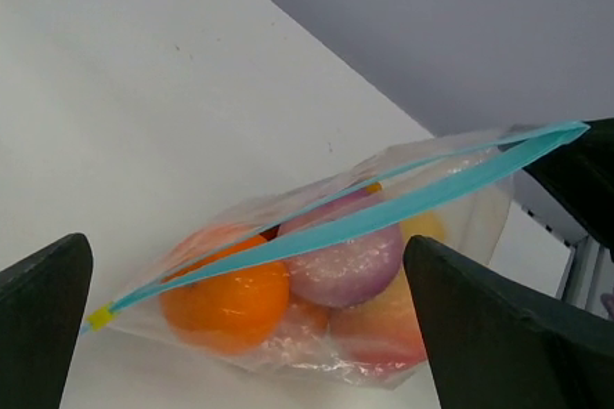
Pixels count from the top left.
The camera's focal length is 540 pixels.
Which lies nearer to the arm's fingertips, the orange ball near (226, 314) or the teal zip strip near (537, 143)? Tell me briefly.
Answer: It would be the orange ball.
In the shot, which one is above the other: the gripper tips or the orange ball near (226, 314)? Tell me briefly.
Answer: The gripper tips appear above the orange ball near (226, 314) in the shot.
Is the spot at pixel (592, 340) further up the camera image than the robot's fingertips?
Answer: No.
